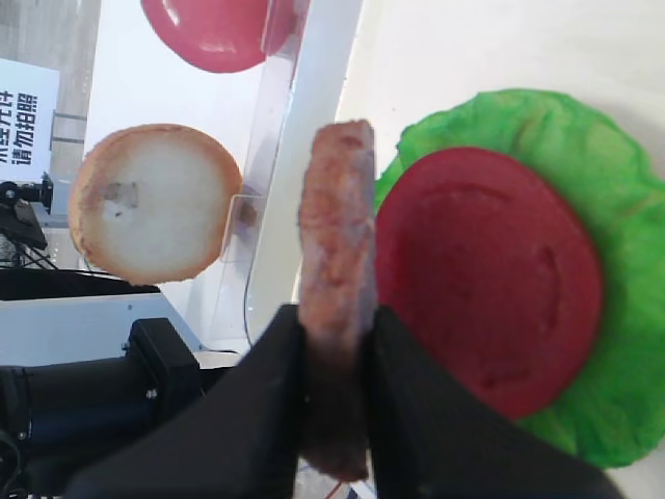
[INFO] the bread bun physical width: 0.084 meters.
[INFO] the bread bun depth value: 0.280 meters.
